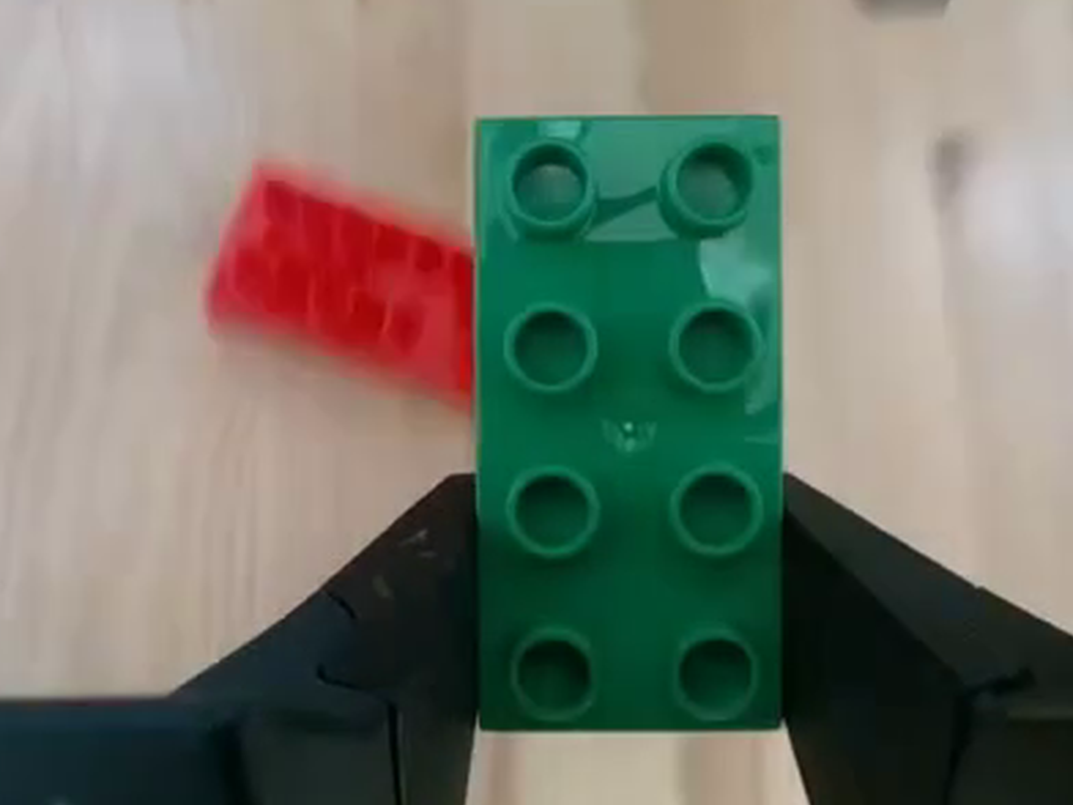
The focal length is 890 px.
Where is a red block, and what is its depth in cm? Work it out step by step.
Position in the image: (335, 275)
Endpoints: (336, 351), (383, 202)
Apparent size = √((383 - 336)² + (351 - 202)²) = 156 px
Physical size ≈ 3.2 cm
Depth = focal length × physical size / apparent size = 890 × 3.2 / 156 = 18.3 cm
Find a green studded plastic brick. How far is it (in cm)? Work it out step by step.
Position in the image: (625, 201)
Endpoints: (626, 118), (632, 725)
Apparent size = √((632 - 626)² + (725 - 118)²) = 607 px
Physical size ≈ 5.9 cm
Depth = focal length × physical size / apparent size = 890 × 5.9 / 607 = 8.7 cm
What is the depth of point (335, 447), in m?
0.187
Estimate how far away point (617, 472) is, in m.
0.088
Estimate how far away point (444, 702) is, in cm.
7.8
